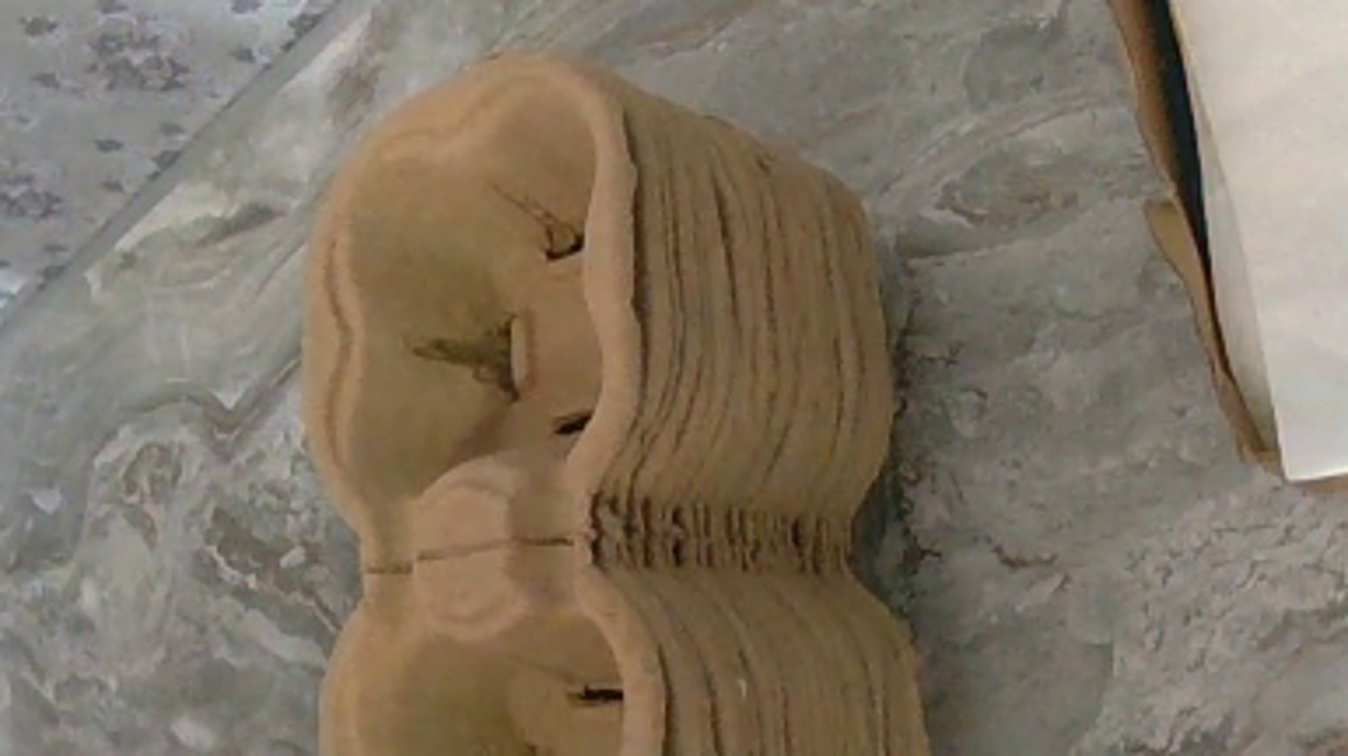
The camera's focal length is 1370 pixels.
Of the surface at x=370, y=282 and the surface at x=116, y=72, the surface at x=116, y=72 is lower.
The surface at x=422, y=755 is 12.0 centimeters above the counter.
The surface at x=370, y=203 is 13.4 centimeters above the counter.
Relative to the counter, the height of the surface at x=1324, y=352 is 5.6 centimeters.
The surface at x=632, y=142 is 13.4 centimeters above the counter.
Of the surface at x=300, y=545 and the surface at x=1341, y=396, the surface at x=1341, y=396 is higher.
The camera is 33.6 centimeters above the counter.
